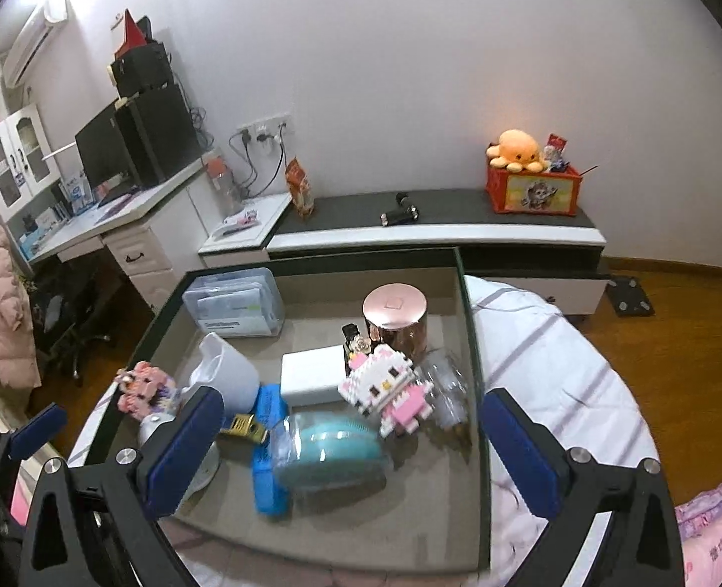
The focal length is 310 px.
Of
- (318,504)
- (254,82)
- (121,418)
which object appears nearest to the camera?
(318,504)

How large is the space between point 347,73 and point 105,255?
2192 millimetres

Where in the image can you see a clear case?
[331, 449]

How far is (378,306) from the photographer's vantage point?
0.22 m

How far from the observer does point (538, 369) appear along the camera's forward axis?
20.9cm

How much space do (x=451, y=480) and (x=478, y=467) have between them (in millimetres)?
37

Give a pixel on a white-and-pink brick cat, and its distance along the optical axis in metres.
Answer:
[390, 386], 0.171 metres

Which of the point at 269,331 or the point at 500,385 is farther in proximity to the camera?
the point at 269,331

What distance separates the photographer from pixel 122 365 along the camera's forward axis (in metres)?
1.30

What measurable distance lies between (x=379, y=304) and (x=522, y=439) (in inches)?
5.98

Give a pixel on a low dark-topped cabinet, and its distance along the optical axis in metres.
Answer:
(435, 220), 0.982 metres

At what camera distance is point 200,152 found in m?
1.09

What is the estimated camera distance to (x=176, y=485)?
2.50 inches

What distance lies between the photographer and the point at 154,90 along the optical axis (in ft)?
2.55

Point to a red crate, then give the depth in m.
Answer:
(535, 190), 0.883 m

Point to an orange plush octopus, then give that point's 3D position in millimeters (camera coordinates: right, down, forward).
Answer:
(516, 149), at (499, -464, 822)

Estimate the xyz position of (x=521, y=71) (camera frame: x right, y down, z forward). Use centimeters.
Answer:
(58.3, -80.5, 78.5)

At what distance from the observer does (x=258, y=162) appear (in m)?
1.19

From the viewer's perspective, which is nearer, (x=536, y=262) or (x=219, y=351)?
(x=219, y=351)

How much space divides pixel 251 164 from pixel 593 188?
4.910 feet

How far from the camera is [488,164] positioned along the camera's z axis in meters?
1.01

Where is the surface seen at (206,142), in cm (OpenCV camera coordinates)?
(-67.7, -67.6, 112.8)
